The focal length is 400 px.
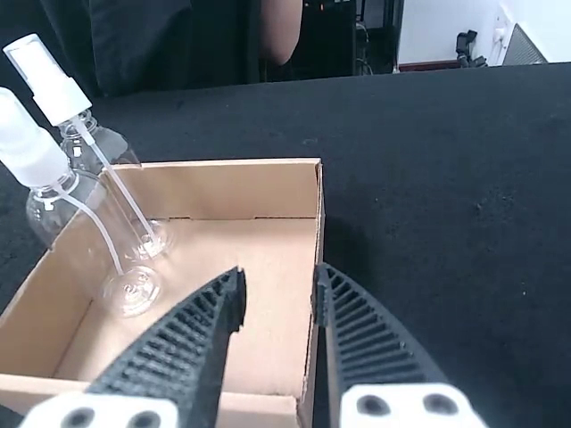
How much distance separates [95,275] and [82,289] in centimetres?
3.6

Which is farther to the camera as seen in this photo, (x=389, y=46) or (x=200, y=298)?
(x=389, y=46)

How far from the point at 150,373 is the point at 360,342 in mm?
49

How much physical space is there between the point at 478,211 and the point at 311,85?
25.2 cm

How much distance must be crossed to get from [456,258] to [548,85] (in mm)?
252

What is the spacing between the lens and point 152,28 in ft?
1.584

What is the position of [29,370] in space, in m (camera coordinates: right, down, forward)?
(-0.161, 0.096, 0.246)

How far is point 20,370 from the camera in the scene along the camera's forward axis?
24.0 centimetres

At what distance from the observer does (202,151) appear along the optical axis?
1.388 ft

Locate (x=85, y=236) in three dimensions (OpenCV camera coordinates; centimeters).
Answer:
(-12.6, 1.4, 24.5)

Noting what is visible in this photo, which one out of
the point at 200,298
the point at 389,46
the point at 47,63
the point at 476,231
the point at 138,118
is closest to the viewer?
the point at 200,298

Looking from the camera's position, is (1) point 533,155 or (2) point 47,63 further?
(1) point 533,155

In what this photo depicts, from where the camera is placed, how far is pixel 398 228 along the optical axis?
1.038 ft

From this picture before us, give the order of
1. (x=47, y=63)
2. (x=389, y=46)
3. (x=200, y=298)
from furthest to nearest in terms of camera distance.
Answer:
(x=389, y=46) > (x=47, y=63) > (x=200, y=298)

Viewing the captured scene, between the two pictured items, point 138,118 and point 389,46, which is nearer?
point 138,118

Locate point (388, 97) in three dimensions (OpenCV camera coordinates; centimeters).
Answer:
(10.5, -12.7, 43.8)

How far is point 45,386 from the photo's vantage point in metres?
0.177

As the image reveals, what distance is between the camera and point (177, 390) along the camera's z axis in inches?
3.25

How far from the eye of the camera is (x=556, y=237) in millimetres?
292

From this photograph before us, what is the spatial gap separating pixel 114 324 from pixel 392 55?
1.672 m

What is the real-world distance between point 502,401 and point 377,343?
17.4cm

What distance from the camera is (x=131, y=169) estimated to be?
0.286 m

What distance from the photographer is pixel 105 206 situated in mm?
249
